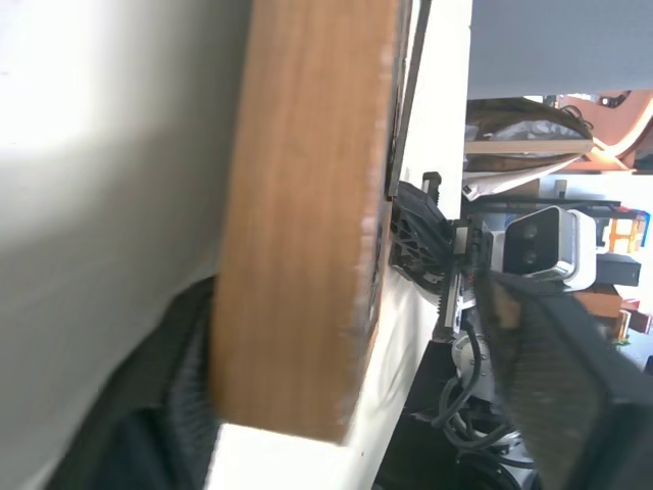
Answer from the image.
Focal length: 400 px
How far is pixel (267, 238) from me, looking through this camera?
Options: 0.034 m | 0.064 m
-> 0.064 m
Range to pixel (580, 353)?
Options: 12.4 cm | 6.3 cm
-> 6.3 cm
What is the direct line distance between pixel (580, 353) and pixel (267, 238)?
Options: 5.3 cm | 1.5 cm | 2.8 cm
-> 5.3 cm
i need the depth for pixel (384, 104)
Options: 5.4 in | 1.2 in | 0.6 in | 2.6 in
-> 2.6 in
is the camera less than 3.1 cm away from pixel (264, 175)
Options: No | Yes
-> No
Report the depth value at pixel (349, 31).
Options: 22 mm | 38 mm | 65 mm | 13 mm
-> 65 mm
